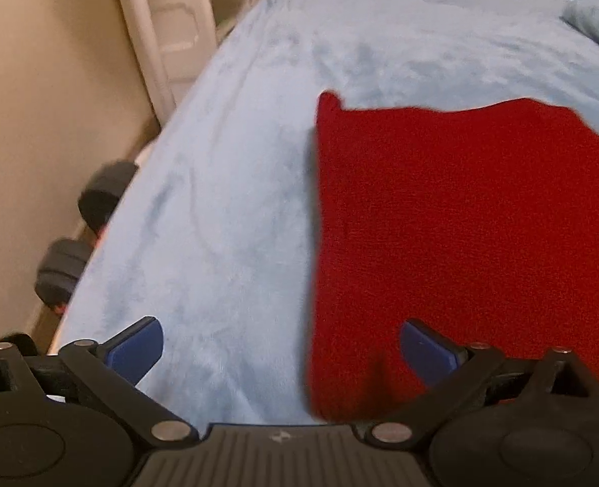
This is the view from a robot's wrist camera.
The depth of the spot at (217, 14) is 913mm.
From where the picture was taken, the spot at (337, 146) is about 291mm away.
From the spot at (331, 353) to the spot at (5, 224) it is 691mm.
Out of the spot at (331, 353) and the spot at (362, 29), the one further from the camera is the spot at (362, 29).
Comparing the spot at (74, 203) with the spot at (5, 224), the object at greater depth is the spot at (74, 203).
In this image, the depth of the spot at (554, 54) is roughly 538mm.
